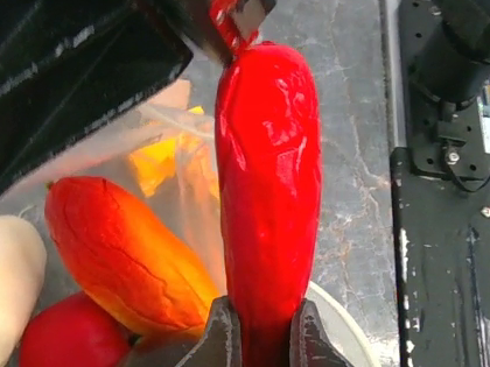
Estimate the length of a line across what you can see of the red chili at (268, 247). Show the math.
Real span ≈ 2.1 cm
Endpoints: (225, 249), (314, 246)
Span in the image = √((314 − 225)² + (249 − 246)²) = 89 px
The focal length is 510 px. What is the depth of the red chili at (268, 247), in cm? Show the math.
Distance = focal length × real span ÷ span in the image = 510 × 2.1 ÷ 89 = 12.0 cm
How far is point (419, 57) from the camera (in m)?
0.447
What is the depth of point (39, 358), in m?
0.257
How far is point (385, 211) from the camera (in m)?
0.410
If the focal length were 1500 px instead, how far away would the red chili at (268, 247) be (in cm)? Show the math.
Distance = focal length × real span ÷ span in the image = 1500 × 2.1 ÷ 89 = 35.4 cm
